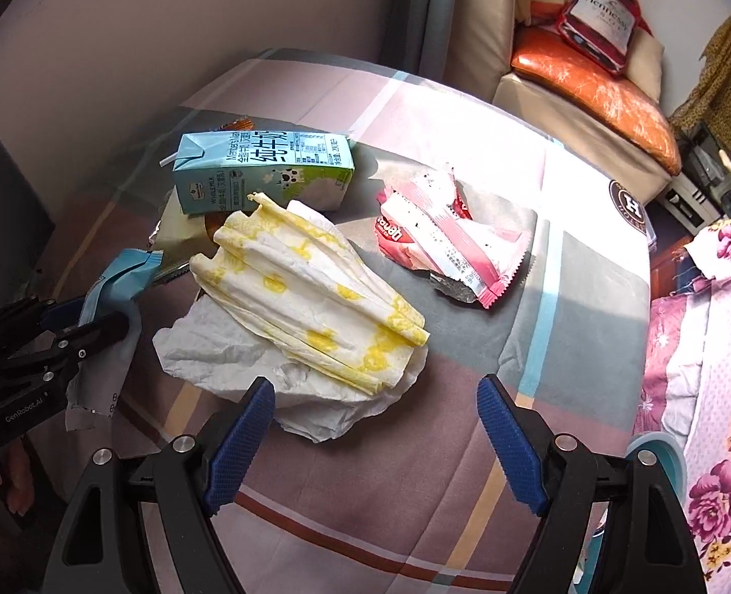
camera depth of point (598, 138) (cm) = 64.5
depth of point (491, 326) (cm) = 20.8
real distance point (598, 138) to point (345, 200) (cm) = 89.8
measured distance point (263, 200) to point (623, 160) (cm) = 103.2
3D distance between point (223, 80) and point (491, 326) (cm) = 44.4
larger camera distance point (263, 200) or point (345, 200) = point (345, 200)
